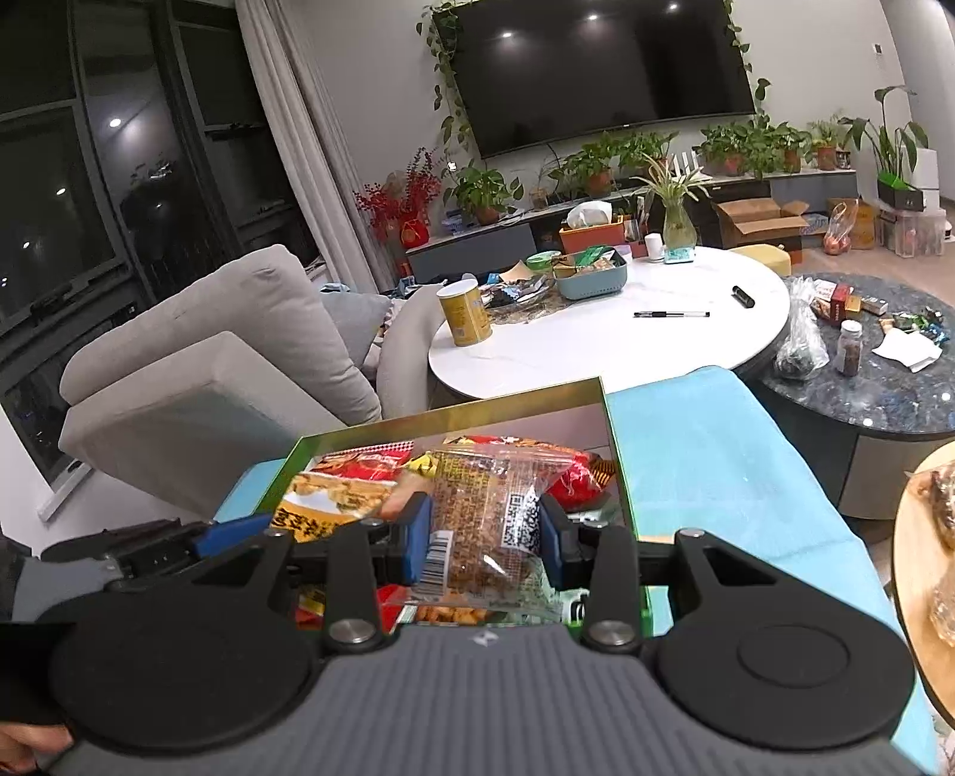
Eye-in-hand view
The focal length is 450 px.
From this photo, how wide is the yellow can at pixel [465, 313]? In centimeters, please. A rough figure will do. 8 centimeters
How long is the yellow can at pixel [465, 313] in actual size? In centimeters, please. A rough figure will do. 13 centimeters
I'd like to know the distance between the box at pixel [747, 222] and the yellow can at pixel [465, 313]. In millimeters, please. 1613 millimeters
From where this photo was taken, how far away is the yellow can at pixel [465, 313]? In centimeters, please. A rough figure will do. 86 centimeters
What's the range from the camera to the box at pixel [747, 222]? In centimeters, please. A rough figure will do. 167 centimeters
